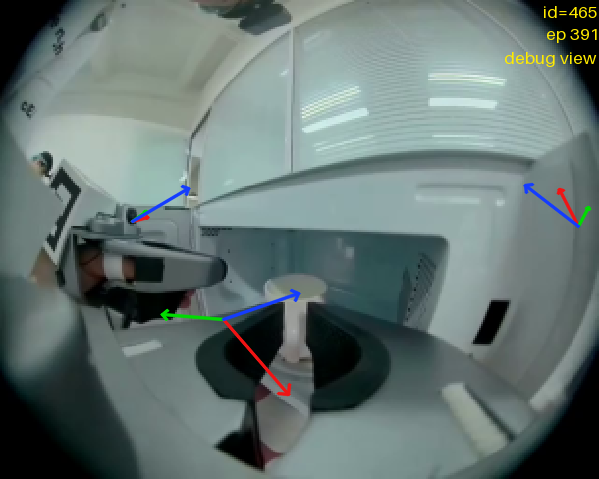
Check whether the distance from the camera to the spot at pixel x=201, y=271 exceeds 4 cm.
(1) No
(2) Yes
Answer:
2
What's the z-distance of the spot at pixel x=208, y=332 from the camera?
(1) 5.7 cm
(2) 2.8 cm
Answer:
1
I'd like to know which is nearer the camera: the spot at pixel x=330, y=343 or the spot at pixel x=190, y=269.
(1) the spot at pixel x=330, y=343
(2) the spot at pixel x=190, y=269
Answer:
1
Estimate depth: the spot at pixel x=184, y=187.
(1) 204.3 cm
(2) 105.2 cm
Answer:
1
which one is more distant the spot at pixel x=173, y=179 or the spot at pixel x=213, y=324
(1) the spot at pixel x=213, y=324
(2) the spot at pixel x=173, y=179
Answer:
2
